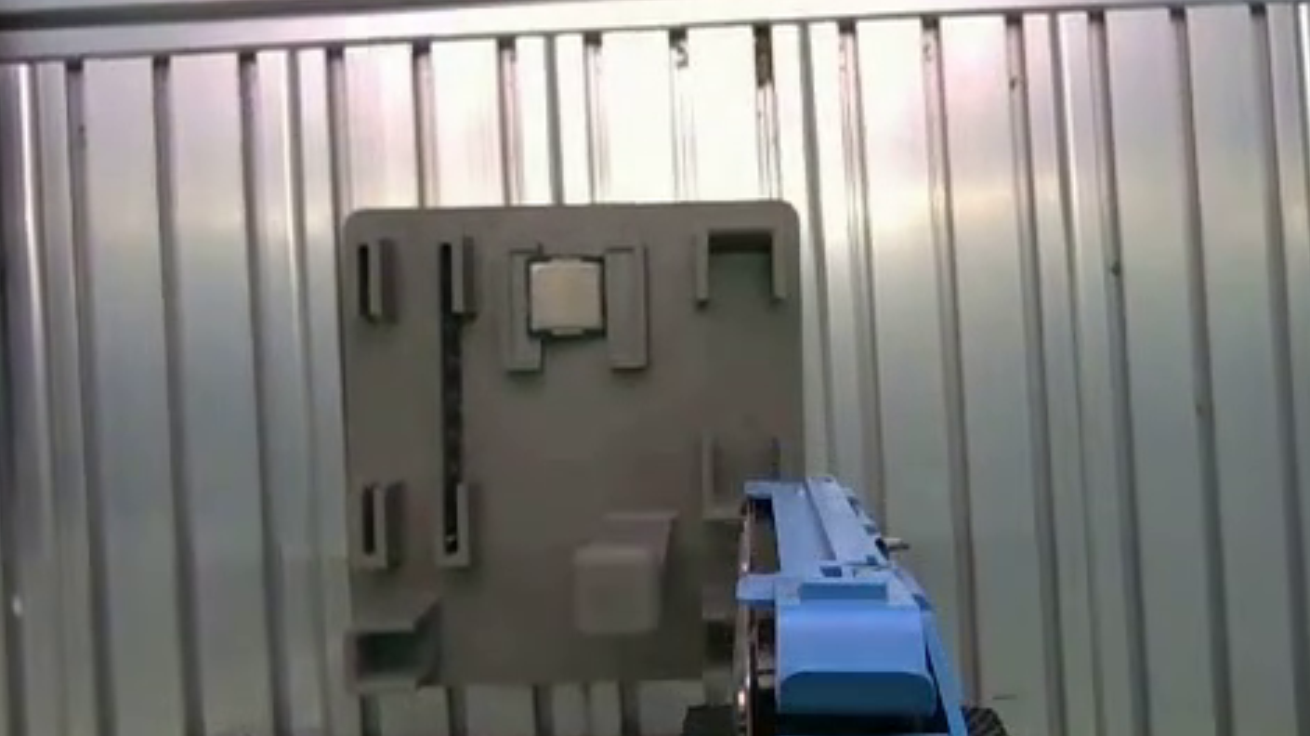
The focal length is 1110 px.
Would the gripper need to open wider for the flat grey fixture plate at (575, 436) than for the small square silver chip at (567, 294)? -> yes
If a camera's view just spans the flat grey fixture plate at (575, 436), would the small square silver chip at (567, 294) at that same distance fit inside it too? -> yes
